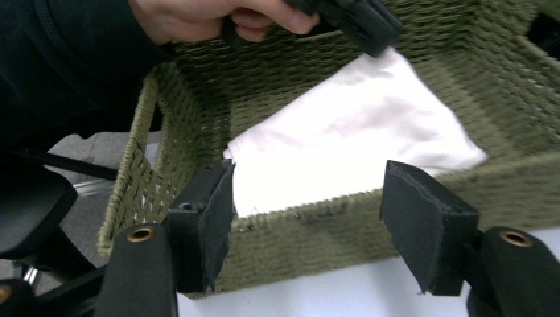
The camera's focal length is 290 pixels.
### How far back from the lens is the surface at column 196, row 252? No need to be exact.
0.07 meters.

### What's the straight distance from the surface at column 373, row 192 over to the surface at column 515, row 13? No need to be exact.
0.28 meters.

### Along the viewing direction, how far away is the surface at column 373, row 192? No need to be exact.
0.16 meters.

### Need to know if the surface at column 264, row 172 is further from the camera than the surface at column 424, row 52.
No.

